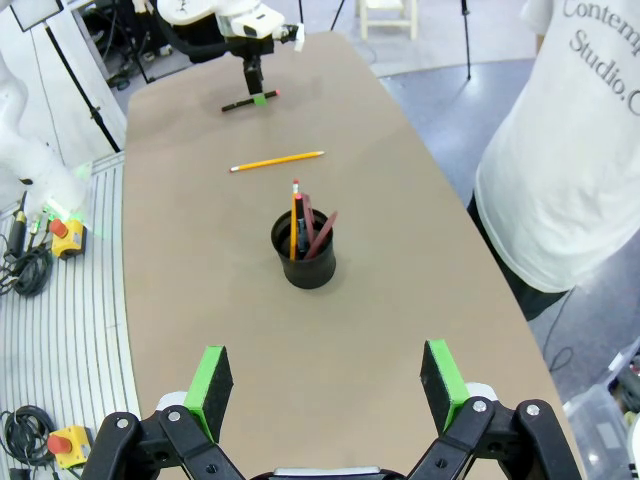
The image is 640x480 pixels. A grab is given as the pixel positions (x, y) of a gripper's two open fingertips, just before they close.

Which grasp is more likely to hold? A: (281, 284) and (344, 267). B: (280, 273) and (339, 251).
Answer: B

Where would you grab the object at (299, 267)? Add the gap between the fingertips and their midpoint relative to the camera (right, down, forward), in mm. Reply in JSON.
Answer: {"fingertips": [[277, 271], [339, 254]], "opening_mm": 88, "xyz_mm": [-16, 21, 496]}

